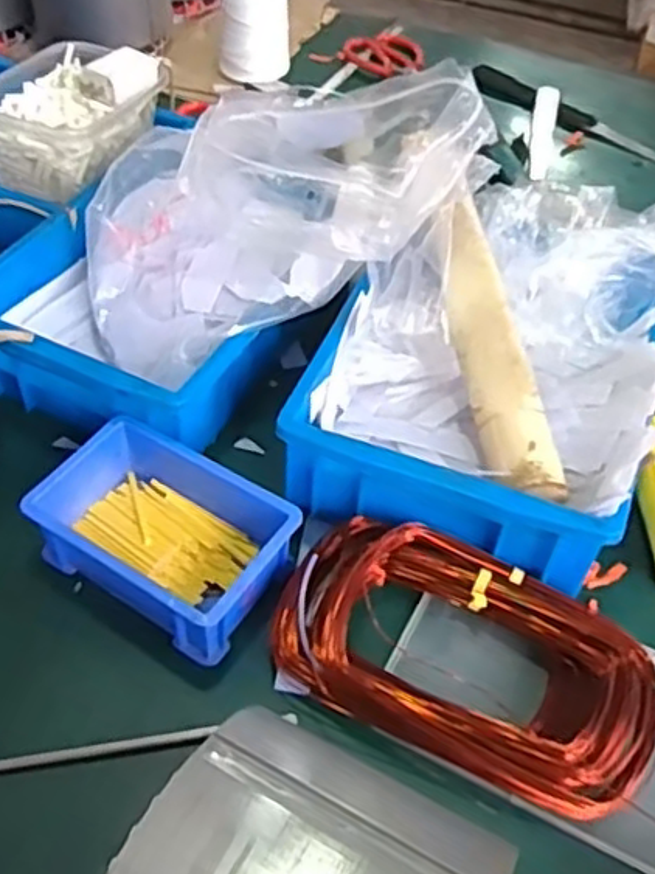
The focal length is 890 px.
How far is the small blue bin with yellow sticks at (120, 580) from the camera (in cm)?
54.4
